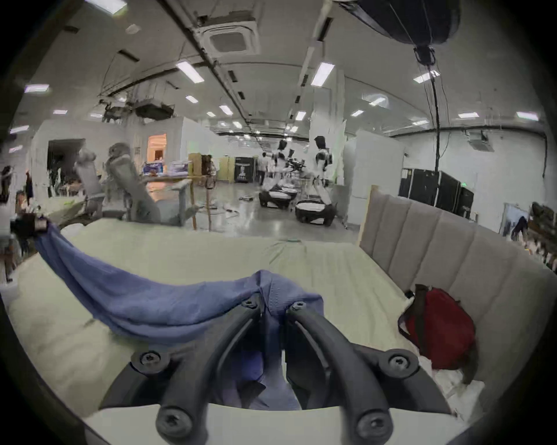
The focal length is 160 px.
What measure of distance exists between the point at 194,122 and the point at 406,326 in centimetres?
829.4

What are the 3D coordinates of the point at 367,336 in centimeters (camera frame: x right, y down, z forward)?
(24.1, 31.0, 33.7)

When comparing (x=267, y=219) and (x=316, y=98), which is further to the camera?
(x=316, y=98)

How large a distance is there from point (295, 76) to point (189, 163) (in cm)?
587.2

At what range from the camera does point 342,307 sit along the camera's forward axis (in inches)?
17.75

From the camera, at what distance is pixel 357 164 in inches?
98.86

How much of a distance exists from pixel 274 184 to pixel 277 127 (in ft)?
16.735

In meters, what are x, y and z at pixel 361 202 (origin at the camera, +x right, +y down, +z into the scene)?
(1.475, -0.359, 2.684)

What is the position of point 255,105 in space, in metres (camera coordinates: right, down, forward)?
(-1.103, -5.638, 6.581)

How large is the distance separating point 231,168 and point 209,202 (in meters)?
5.432

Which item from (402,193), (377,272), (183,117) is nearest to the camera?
(377,272)

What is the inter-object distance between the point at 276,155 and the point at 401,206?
3.113 meters

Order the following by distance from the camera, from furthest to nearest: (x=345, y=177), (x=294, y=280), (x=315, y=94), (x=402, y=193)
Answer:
1. (x=315, y=94)
2. (x=402, y=193)
3. (x=345, y=177)
4. (x=294, y=280)

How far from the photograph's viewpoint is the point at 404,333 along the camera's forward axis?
0.318m

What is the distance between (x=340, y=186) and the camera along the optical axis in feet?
10.697

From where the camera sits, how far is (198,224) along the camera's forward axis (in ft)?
7.377

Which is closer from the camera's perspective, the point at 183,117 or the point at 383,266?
the point at 383,266

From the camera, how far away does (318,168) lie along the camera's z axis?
2.538 metres

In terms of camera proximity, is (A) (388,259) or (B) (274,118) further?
(B) (274,118)

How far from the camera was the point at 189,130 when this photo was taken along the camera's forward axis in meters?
5.636

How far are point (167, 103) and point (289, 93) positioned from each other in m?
5.364

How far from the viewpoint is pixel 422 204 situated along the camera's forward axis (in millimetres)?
474

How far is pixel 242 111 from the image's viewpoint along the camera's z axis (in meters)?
6.727
